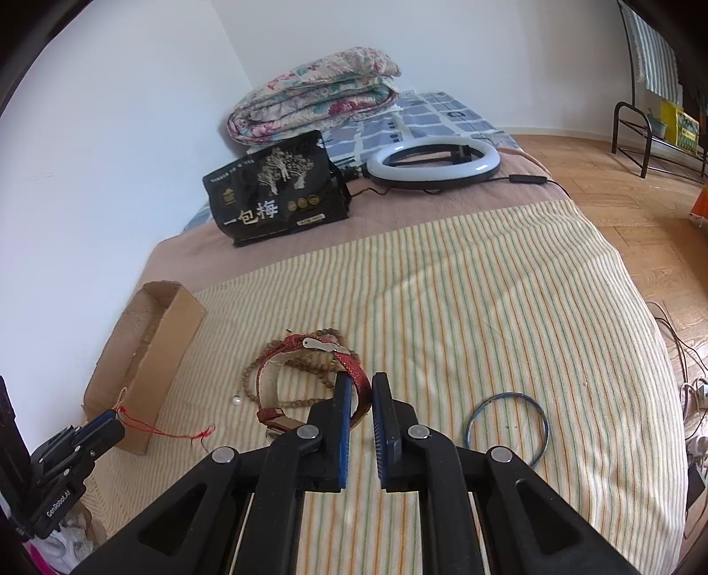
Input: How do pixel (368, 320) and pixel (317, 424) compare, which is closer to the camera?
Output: pixel (317, 424)
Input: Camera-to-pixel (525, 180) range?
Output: 34.6cm
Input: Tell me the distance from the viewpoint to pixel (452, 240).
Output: 30.9cm
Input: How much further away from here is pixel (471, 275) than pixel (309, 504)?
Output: 8.9cm
